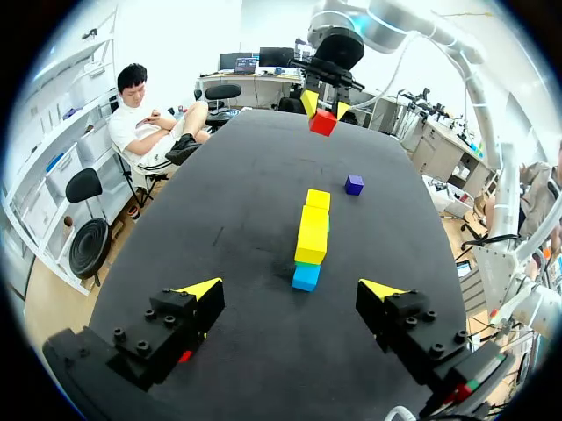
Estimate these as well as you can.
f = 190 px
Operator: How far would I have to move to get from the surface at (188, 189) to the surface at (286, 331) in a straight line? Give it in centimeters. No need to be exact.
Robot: 33 centimeters
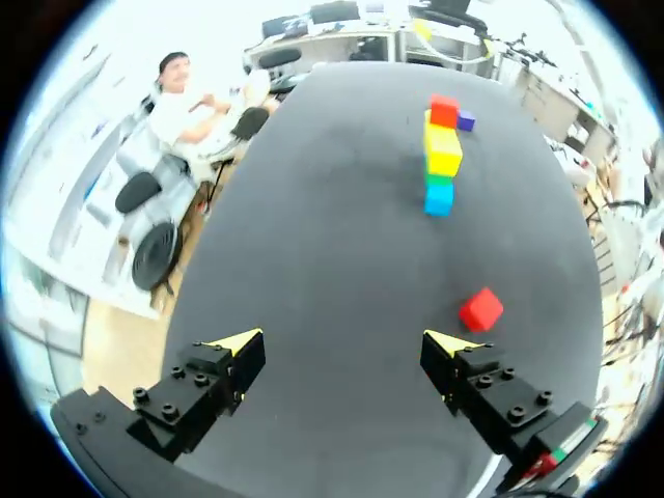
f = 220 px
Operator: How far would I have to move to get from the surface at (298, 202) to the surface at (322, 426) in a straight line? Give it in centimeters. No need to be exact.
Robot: 27 centimeters
